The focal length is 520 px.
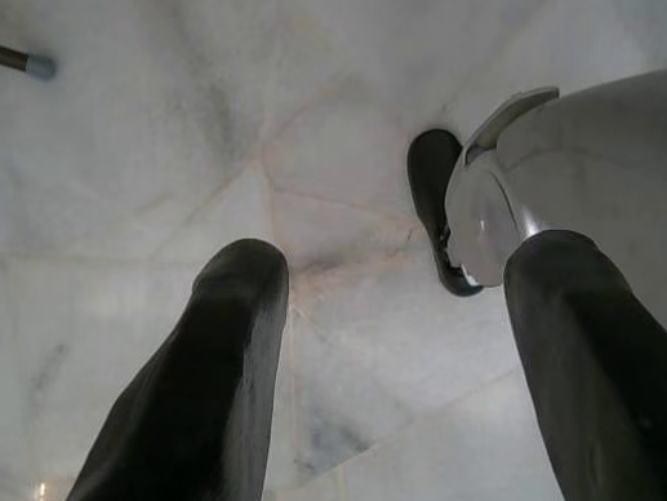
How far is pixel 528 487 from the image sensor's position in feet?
2.138

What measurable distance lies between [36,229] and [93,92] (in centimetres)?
18.2

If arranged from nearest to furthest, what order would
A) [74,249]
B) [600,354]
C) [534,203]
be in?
[600,354] → [534,203] → [74,249]

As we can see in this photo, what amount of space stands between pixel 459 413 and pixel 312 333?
0.684 ft

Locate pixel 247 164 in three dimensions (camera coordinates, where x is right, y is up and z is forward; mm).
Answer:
(-98, 98, 595)

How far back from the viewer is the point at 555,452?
0.270 ft

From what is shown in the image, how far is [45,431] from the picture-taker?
0.706m

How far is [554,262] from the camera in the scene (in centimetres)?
8.6

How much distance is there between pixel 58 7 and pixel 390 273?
473mm

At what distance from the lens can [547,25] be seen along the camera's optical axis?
1.748ft

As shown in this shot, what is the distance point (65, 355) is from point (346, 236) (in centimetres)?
39.6

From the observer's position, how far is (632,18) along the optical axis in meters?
0.524

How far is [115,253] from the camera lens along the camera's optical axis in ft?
2.085

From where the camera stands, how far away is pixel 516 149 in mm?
220

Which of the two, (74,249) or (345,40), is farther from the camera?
(74,249)

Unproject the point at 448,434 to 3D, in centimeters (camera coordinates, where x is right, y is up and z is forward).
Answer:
(14.4, -23.1, 64.5)

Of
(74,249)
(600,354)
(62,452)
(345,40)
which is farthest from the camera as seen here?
(62,452)

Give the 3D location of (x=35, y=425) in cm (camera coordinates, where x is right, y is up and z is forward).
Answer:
(-39.8, -23.4, 70.6)

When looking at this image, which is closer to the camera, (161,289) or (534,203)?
(534,203)

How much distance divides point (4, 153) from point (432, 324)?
54.4cm

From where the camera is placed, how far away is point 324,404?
2.138 feet

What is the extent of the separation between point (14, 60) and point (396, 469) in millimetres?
650

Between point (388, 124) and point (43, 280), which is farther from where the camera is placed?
point (43, 280)
